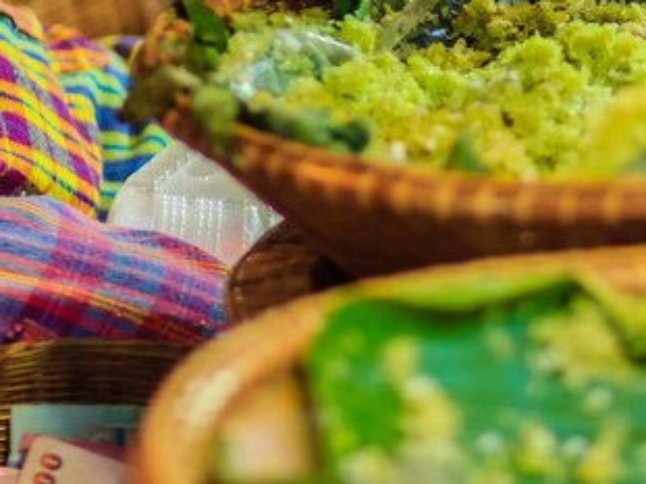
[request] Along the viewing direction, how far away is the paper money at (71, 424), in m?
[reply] Its depth is about 1.149m.
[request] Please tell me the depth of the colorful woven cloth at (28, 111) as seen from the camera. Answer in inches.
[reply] About 55.8in.
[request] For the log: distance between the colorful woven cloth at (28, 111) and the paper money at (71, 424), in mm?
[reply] About 320mm, straight-line.
